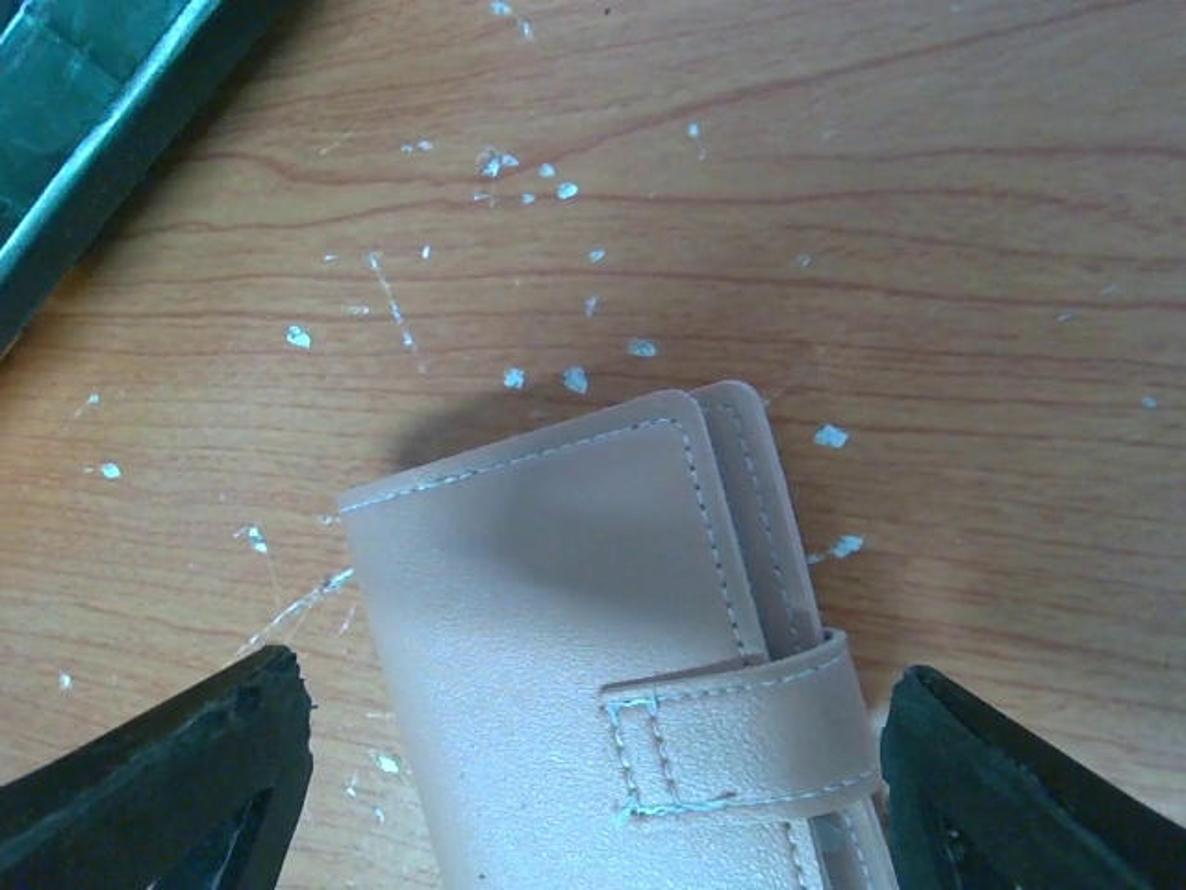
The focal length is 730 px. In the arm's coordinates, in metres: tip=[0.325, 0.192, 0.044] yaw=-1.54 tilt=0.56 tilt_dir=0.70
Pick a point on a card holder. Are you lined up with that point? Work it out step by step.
Card holder: pixel (627, 696)
Spot straight below the gripper: (629, 662)
Error right in the picture: about -0.001 m
Error up in the picture: about -0.005 m
Picture right, in the arm's axes = (cos(yaw), sin(yaw)) = (cos(-1.54), sin(-1.54)) = (0.031, -1.000)
Picture up, in the arm's axes = (-sin(yaw), cos(yaw)) = (1.000, 0.031)
Move = error right * picture right + error up * picture up = -0.001 * (0.031, -1.000) + (-0.005) * (1.000, 0.031) = (-0.005, 0.001) m
New position = tip + move = (0.325, 0.192) + (-0.005, 0.001) = (0.320, 0.193) m
Length of the move = sqrt((-0.005)^2 + 0.001^2) = 0.005 m
Lined up (within 0.02 m)? 0.005 < 0.02, so yes
